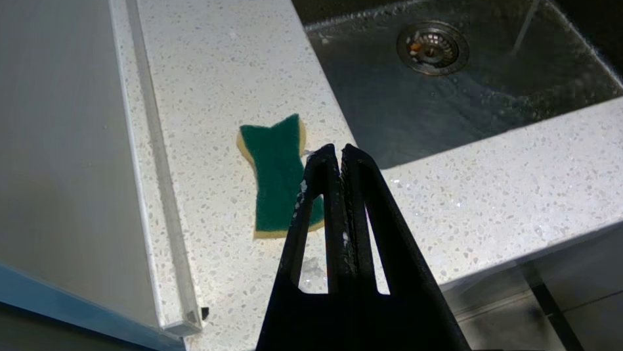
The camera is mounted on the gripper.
distance from camera to point (237,158)	34.9 centimeters
distance between point (76,81) and point (400,169)	24.6 centimeters
closer to viewer point (253,225) vs point (208,28)	Point (253,225)
point (400,169) compared to point (167,263), nearer	Point (167,263)
depth at point (76,81)	29.5 centimeters
